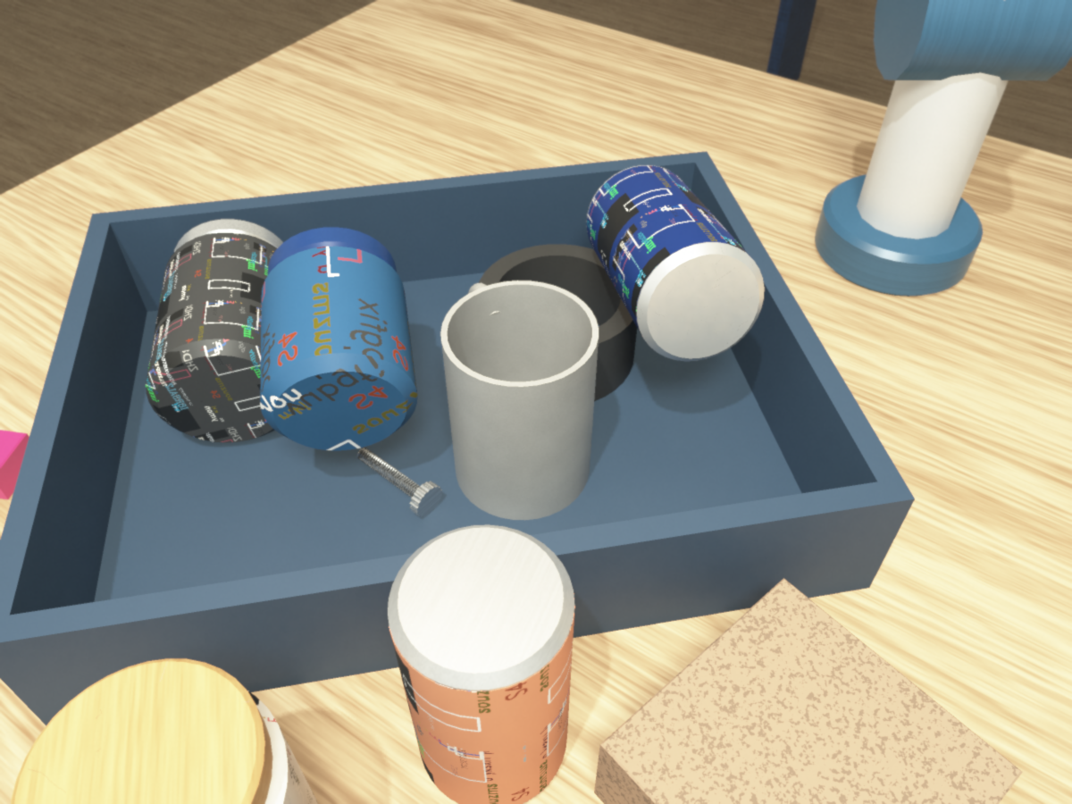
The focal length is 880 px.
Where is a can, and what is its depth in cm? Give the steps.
Position in the image: (486, 661)
Endpoints: (398, 664), (571, 664)
Span in pixels = 571 - 398 = 173 px
True span: about 6.1 cm
Depth = focal length * true span / span in pixels = 880 * 6.1 / 173 = 31.0 cm
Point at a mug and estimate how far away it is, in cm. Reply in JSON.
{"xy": [525, 422], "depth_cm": 41.9}
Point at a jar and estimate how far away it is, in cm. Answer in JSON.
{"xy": [212, 333], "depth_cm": 46.1}
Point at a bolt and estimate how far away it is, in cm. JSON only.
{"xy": [419, 495], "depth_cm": 46.5}
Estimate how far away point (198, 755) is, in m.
0.260
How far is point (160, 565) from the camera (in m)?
0.457
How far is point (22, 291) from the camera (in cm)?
61.5
